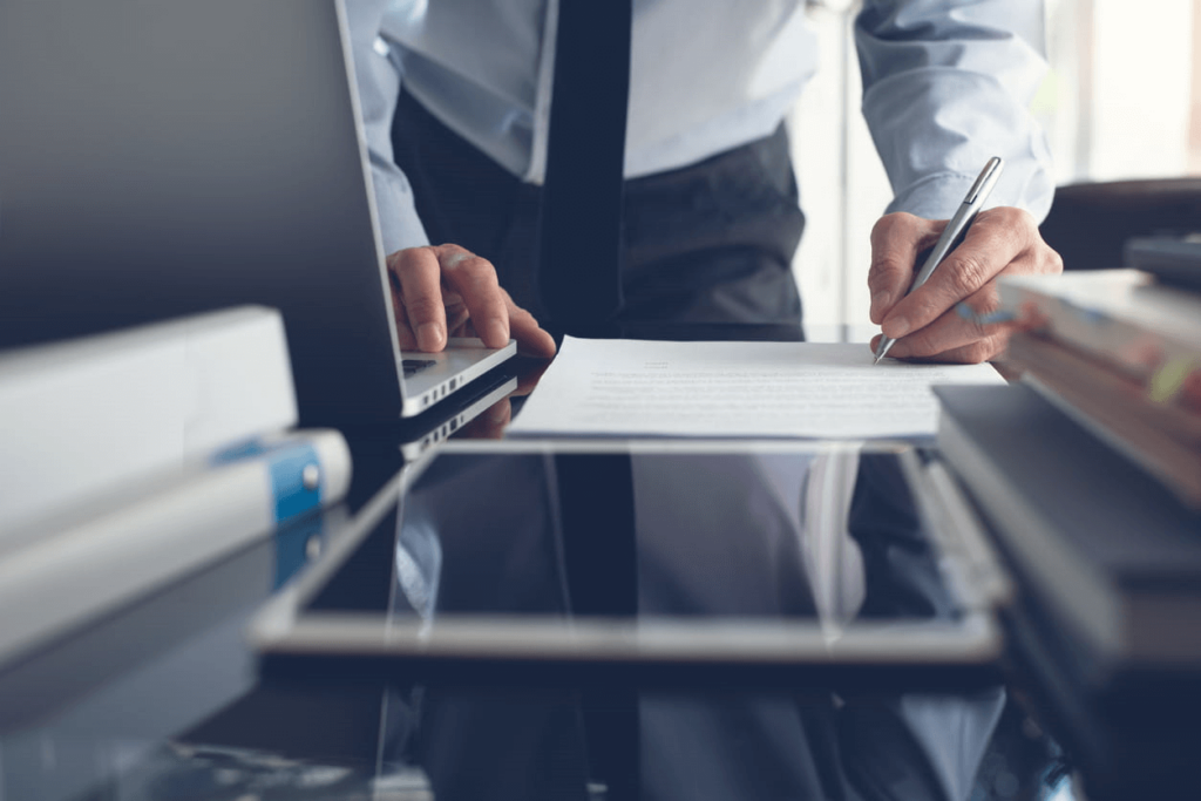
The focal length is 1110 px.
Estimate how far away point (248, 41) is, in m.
0.460
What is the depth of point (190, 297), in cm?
50.6
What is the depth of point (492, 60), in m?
1.013
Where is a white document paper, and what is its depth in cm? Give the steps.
Position in the image: (737, 391)
Opposite edges: (535, 391), (1003, 384)
Size in the image = √((1003 - 535)² + (391 - 384)²) = 468 px
Actual size ≈ 23.6 cm
Distance from the camera = focal length × actual size / size in the image = 1110 × 23.6 / 468 = 56.0 cm
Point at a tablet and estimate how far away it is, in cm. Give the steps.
Position in the image: (646, 572)
Opposite edges: (262, 609), (989, 567)
Size in the image = √((989 - 262)² + (609 - 567)²) = 728 px
Actual size ≈ 24.0 cm
Distance from the camera = focal length × actual size / size in the image = 1110 × 24.0 / 728 = 36.6 cm
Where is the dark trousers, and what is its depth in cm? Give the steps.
Position in the image: (666, 231)
Opposite edges: (397, 162), (789, 266)
Size in the image = √((789 - 397)² + (266 - 162)²) = 406 px
Actual size ≈ 37.1 cm
Distance from the camera = focal length × actual size / size in the image = 1110 × 37.1 / 406 = 101.4 cm
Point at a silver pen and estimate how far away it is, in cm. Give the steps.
Position in the image: (952, 233)
Opposite edges: (873, 362), (998, 158)
Size in the image = √((998 - 873)² + (362 - 158)²) = 239 px
Actual size ≈ 13.9 cm
Distance from the camera = focal length × actual size / size in the image = 1110 × 13.9 / 239 = 64.6 cm
